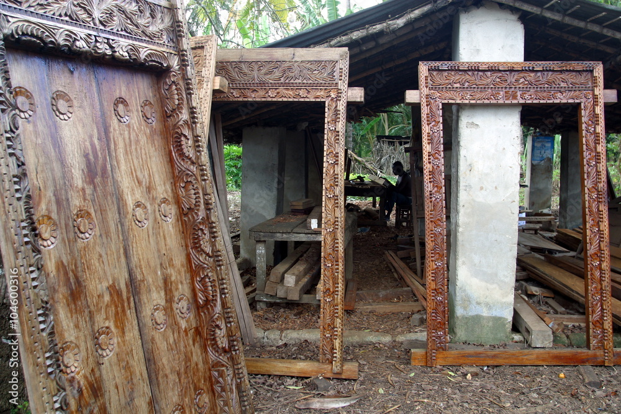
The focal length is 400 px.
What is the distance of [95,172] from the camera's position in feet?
6.22

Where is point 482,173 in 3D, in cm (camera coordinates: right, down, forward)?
(162, -32, 373)

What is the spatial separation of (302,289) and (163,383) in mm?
2695

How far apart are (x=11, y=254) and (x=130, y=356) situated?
752mm

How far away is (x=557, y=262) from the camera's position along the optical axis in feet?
17.5

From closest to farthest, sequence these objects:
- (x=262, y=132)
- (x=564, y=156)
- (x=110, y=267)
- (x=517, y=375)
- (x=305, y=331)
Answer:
(x=110, y=267) → (x=517, y=375) → (x=305, y=331) → (x=262, y=132) → (x=564, y=156)

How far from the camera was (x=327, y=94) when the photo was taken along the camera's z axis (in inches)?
132

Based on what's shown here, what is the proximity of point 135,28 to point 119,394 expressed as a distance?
1812mm

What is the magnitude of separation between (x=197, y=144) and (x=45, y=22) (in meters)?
0.87

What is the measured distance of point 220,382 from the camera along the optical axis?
7.61ft

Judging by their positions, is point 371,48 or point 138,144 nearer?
point 138,144

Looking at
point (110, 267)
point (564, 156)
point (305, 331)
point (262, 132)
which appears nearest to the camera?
point (110, 267)

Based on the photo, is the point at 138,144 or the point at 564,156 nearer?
the point at 138,144

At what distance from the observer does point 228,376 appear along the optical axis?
92.2 inches

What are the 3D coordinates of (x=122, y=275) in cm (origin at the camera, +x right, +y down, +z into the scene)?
(-94, 34, 197)

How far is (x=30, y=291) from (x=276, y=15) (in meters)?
8.14

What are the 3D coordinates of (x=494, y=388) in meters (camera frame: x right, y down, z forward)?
(1.52, 1.51, 3.28)

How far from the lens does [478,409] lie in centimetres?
304

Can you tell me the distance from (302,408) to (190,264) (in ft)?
5.13

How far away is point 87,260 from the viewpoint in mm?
1843

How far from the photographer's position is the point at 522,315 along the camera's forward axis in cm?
403

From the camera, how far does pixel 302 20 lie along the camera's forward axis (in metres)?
11.2

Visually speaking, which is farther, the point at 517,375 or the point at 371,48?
the point at 371,48
